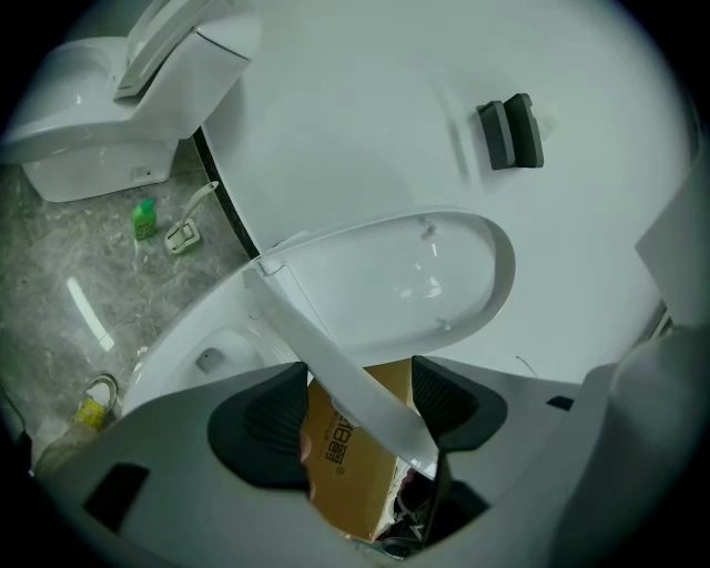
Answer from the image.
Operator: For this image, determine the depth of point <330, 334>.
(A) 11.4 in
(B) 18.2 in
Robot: B
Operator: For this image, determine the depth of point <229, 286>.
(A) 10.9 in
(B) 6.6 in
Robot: A
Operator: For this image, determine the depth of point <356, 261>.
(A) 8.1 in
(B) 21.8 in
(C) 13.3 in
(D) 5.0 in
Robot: C
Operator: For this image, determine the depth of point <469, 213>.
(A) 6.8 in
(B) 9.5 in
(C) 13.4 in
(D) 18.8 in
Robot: B
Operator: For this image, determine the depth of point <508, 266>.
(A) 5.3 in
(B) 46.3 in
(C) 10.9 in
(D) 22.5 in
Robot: C
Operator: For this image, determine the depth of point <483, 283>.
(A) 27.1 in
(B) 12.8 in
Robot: B
